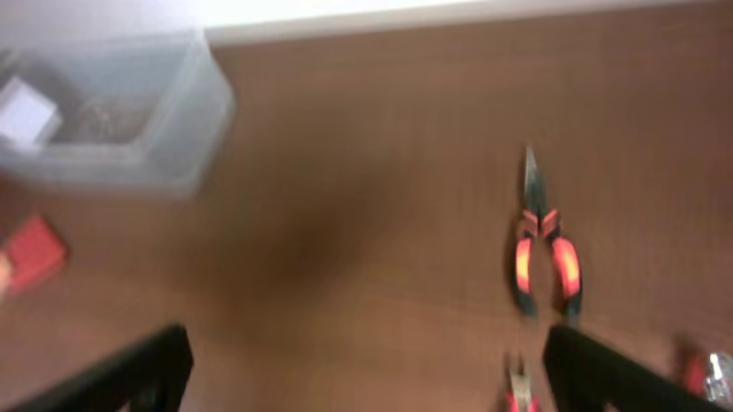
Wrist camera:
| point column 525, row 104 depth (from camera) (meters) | 0.411 |
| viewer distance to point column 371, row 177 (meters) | 0.410 |
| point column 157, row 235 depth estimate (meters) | 0.439 |
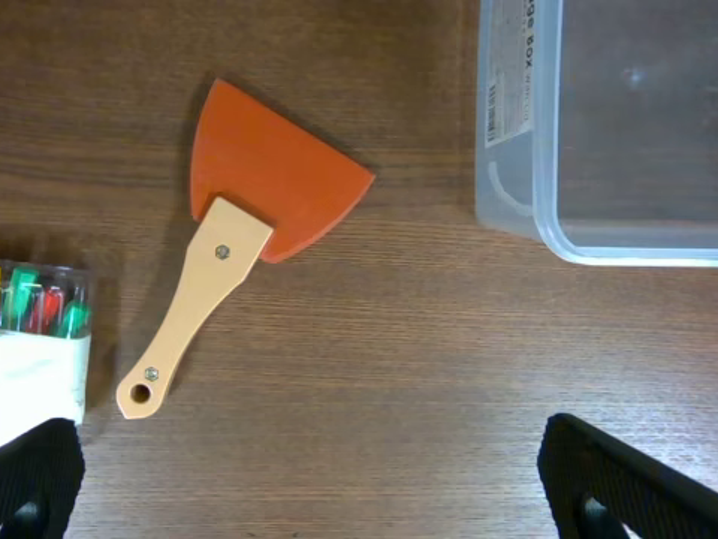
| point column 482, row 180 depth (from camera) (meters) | 0.271 |
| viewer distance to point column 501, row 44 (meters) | 0.222 |
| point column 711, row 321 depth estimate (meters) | 0.300 |
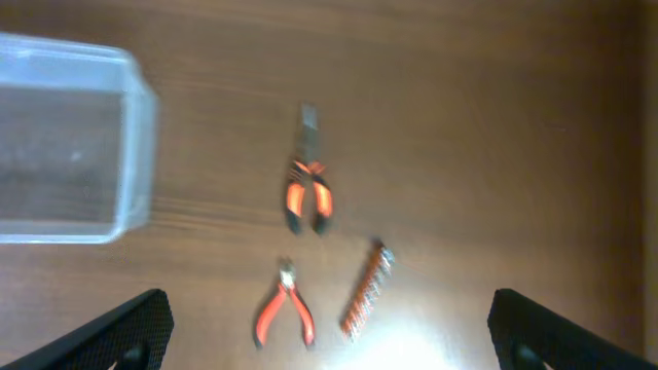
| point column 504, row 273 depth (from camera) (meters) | 0.471 |
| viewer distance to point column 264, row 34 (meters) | 0.446 |
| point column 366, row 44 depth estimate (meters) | 0.467 |
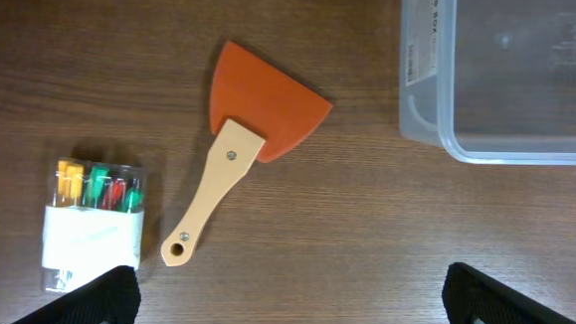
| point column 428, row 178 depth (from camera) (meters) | 0.273 |
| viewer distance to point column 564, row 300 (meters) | 0.284 |
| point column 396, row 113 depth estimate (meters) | 0.268 |
